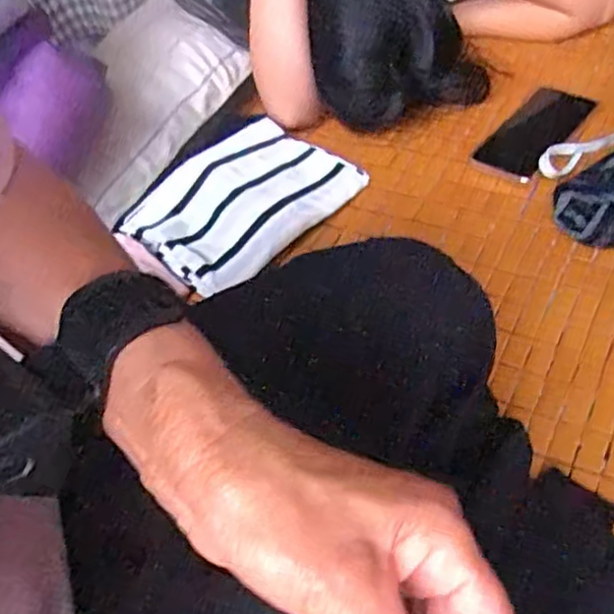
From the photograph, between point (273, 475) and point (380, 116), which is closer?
point (273, 475)

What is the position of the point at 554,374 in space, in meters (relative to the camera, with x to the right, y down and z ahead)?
(0.205, 0.056, 0.517)

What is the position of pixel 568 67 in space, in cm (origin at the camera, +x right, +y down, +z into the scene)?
(34.5, -31.6, 83.8)

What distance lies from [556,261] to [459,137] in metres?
0.206

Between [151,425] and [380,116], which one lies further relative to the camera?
[380,116]

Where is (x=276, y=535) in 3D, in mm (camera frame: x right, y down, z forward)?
(-8, 66, 186)

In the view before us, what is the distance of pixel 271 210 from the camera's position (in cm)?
67.2

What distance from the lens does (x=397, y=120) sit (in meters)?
0.770

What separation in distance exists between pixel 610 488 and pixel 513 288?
21.1cm

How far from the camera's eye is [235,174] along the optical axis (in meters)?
0.687

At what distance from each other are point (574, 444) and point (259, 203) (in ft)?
1.259

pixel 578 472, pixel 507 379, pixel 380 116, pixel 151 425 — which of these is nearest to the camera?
pixel 151 425

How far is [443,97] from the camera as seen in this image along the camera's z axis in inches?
30.13

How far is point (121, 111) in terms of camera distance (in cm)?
70.9

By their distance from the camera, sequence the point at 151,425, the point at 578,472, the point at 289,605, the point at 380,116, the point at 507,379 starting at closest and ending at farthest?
1. the point at 289,605
2. the point at 151,425
3. the point at 578,472
4. the point at 507,379
5. the point at 380,116

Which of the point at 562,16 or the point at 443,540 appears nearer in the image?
the point at 443,540

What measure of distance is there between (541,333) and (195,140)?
425 mm

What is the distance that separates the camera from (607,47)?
0.817m

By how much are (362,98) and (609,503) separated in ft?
1.749

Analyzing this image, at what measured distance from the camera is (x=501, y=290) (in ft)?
1.938

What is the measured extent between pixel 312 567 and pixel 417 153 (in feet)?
2.010

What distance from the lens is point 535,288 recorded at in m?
0.584

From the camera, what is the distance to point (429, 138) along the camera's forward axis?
736 millimetres
